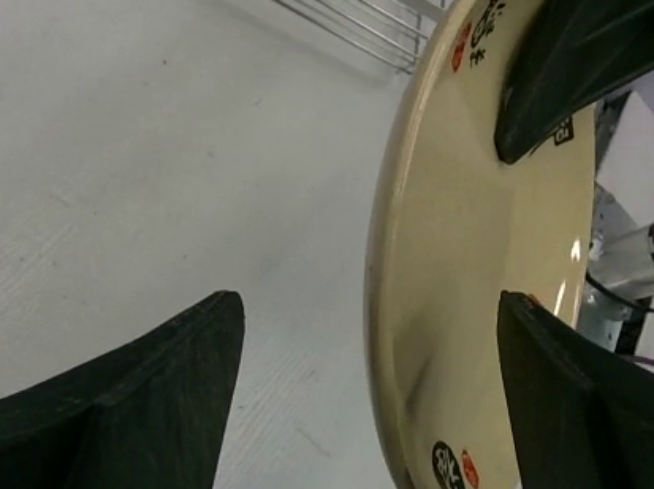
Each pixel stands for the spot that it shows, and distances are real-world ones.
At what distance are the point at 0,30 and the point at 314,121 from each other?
0.706 ft

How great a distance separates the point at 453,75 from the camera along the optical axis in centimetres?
14.3

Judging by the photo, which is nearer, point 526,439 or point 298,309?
point 526,439

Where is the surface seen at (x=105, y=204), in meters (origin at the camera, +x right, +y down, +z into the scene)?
(-0.134, -0.024, 0.392)

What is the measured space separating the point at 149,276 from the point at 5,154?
0.347ft

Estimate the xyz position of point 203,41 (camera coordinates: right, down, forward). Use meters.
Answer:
(-0.090, -0.149, 0.465)

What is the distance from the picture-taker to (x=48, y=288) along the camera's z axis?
36.2 centimetres

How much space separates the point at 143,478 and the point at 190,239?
0.33 metres

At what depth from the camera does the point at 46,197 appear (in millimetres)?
377

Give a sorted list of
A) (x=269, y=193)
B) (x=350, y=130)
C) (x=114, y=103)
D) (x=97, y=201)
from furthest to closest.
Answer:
(x=350, y=130), (x=269, y=193), (x=114, y=103), (x=97, y=201)

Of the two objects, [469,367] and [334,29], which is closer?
[469,367]

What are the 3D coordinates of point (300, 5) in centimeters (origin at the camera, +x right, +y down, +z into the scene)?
(-2.2, -20.2, 52.3)

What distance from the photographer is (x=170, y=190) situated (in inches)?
16.38

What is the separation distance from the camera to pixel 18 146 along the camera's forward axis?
1.241 ft

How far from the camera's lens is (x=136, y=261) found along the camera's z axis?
1.283 feet

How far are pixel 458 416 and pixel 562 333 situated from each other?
6.5 cm

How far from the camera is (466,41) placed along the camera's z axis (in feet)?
0.46

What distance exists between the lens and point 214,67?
46.3 centimetres

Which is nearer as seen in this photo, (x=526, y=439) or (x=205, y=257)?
(x=526, y=439)

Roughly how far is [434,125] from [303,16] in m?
0.41

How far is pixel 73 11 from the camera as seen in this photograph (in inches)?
16.58

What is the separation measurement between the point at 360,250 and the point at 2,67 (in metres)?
0.26

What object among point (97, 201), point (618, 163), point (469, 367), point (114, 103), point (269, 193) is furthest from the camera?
point (618, 163)
